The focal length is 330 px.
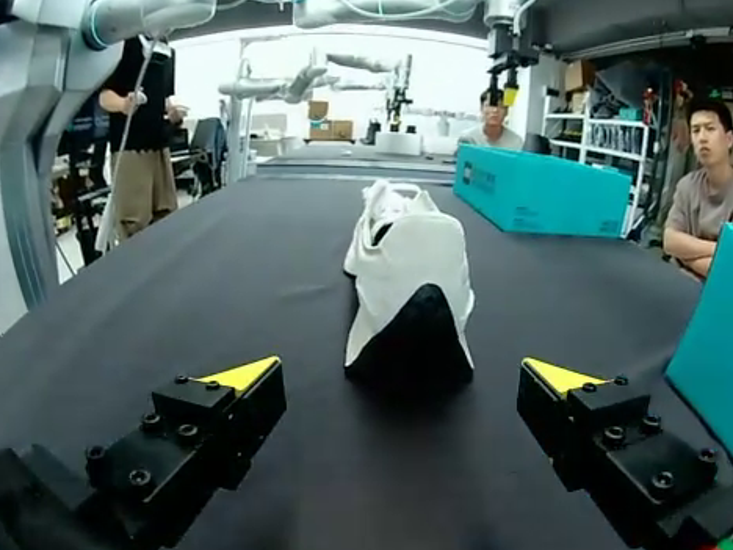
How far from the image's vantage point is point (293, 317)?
293 mm

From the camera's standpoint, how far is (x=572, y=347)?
247 millimetres

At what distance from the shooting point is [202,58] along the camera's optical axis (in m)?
3.915

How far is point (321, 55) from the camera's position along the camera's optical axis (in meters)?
1.395

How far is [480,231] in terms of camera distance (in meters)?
0.550

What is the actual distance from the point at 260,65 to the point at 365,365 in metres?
2.259

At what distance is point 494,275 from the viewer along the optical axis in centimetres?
38.7

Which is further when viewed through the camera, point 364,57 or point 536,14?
point 536,14

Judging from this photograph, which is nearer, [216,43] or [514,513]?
[514,513]

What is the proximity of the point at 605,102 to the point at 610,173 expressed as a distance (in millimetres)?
3548

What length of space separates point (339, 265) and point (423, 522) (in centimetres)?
30.8

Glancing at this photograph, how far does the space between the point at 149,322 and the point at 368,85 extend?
2.571m

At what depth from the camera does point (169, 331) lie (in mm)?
255

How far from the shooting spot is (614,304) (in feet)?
1.016

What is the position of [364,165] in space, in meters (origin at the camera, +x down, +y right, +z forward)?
(-0.481, -0.016, 1.398)

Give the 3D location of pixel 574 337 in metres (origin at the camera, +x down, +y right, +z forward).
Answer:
(0.063, 0.190, 0.260)

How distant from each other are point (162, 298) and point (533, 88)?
553.3 cm

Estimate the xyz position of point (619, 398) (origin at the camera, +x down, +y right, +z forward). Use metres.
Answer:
(0.032, 0.058, 0.057)

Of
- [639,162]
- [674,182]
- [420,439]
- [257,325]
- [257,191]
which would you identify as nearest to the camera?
[420,439]

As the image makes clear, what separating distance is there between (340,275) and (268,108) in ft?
15.383

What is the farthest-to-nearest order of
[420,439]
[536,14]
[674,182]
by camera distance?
[536,14], [674,182], [420,439]

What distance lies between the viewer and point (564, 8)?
9.639 feet

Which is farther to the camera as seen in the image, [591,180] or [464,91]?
[464,91]
